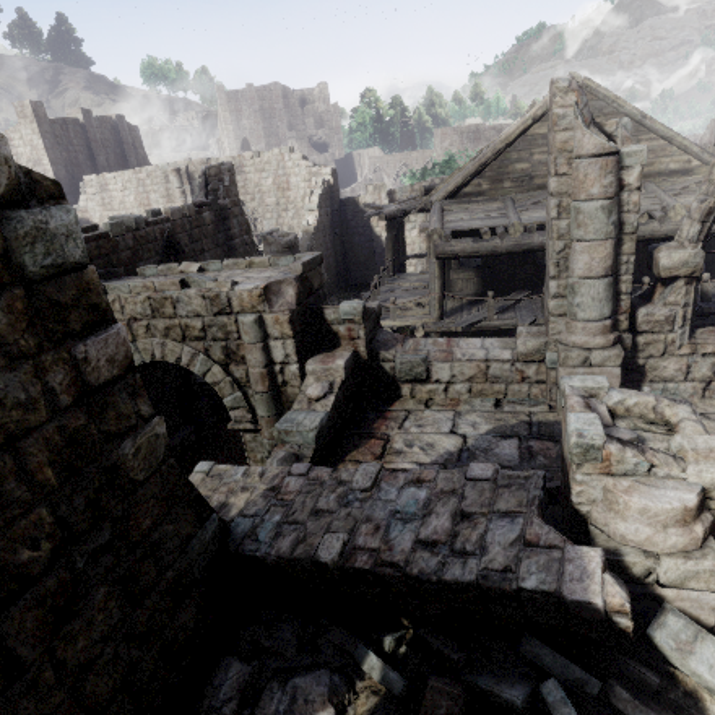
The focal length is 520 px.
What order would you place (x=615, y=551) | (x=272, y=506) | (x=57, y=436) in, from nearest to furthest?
(x=57, y=436), (x=615, y=551), (x=272, y=506)

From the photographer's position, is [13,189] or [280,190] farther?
[280,190]

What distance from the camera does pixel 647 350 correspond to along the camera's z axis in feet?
30.1

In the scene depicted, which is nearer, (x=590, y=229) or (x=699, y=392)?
(x=590, y=229)

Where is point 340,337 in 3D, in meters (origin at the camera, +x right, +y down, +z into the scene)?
(-0.33, -0.39, 10.37)

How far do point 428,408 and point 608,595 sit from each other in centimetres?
642

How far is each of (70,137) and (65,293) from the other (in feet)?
140

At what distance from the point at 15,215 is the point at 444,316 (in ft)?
44.3

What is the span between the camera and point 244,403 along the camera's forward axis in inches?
409

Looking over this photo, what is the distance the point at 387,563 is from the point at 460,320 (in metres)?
11.3

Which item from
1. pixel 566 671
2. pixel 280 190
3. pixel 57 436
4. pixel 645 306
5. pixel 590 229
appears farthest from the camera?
pixel 280 190

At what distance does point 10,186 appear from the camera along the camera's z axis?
11.1 feet

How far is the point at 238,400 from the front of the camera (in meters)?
10.4

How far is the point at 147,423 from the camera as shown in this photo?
463cm

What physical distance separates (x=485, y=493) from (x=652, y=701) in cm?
201

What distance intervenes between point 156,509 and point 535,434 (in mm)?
6310

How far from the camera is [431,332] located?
15.7m

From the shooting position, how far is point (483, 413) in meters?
9.70

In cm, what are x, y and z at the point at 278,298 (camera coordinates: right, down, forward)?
(-146, -109, 970)

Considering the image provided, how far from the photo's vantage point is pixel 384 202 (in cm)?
3386

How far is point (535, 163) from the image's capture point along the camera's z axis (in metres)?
16.2

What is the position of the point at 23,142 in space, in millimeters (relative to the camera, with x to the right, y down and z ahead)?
(-22894, -14726, 36341)

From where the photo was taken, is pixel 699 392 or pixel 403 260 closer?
pixel 699 392
